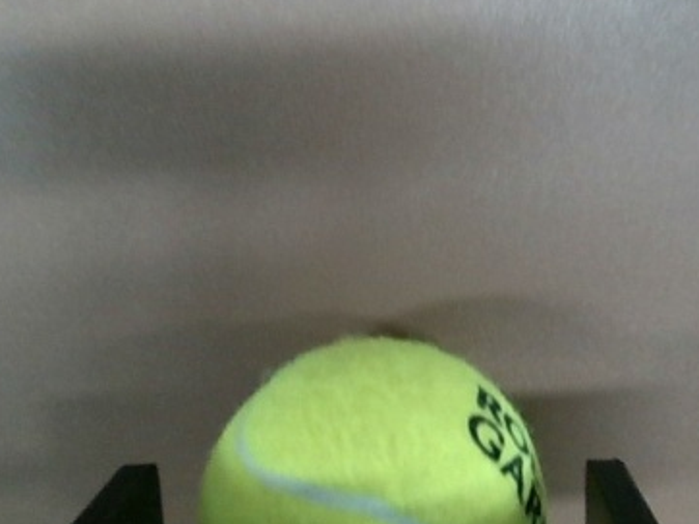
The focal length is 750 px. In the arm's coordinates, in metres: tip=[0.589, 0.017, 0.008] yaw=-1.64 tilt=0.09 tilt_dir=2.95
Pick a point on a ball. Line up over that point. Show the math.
Ball: at (377, 507)
Spot straight below the gripper: (374, 482)
Offset right in the image ~ 0.003 m
Offset up in the image ~ 0.023 m, ignoring height (the point only appears below the landing spot because of the viewpoint)
Image right, in the arm's axes = (cos(yaw), sin(yaw)) = (cos(-1.64), sin(-1.64)) = (-0.069, -0.998)
Image up, in the arm's axes = (-sin(yaw), cos(yaw)) = (0.998, -0.069)
Move = offset right * image right + offset up * image up = 0.003 * (-0.069, -0.998) + 0.023 * (0.998, -0.069) = (0.023, -0.005) m
Goal = tip + move = (0.589, 0.017) + (0.023, -0.005) = (0.612, 0.012) m
Length of the move = sqrt(0.023**2 + (-0.005)**2) = 0.024 m
Lined up before the move (within 0.02 m)? 0.024 >= 0.02, so no
